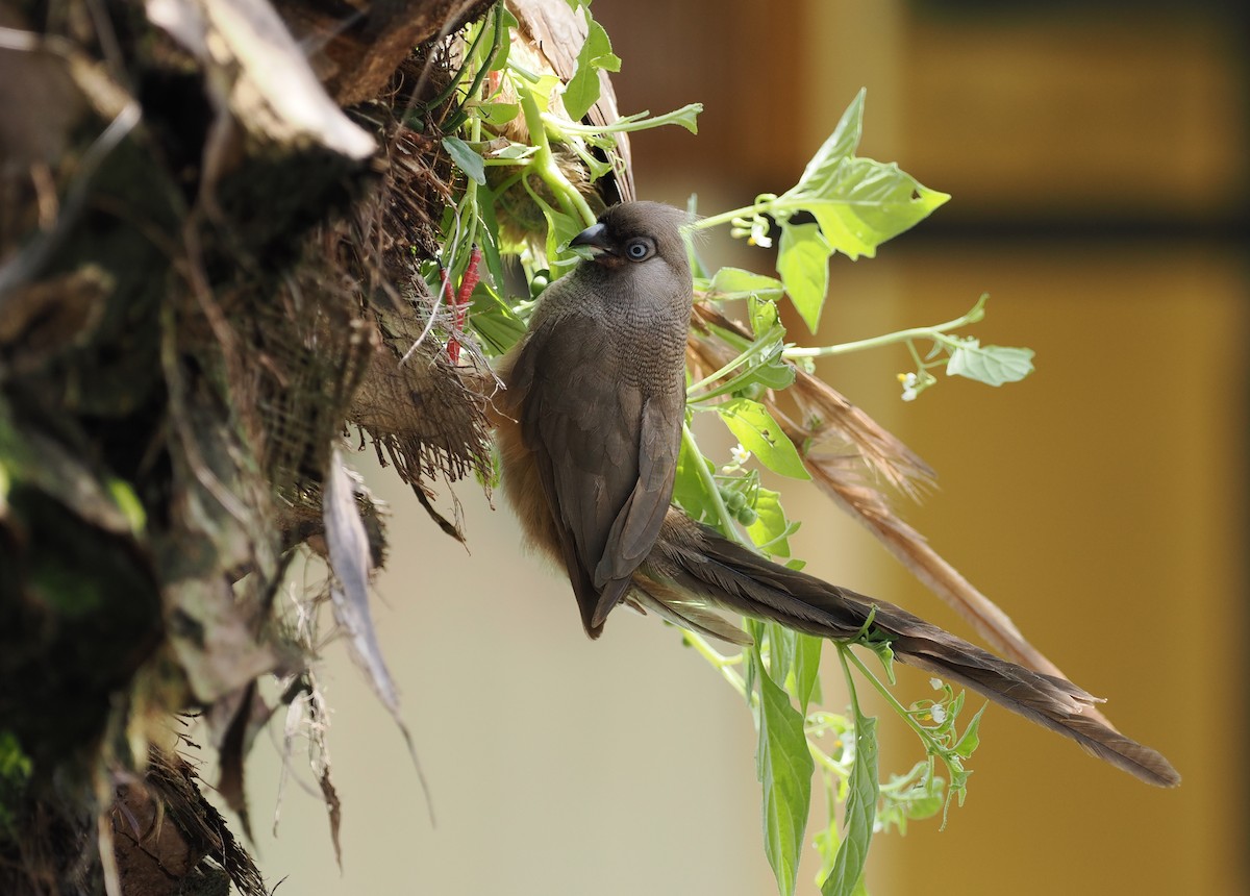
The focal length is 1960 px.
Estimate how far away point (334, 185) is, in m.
0.412
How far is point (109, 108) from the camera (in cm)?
40.0
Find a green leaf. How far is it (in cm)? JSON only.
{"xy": [867, 205], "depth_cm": 59.6}
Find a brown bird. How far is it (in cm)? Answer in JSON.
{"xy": [629, 468], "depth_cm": 61.4}
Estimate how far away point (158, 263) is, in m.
0.406
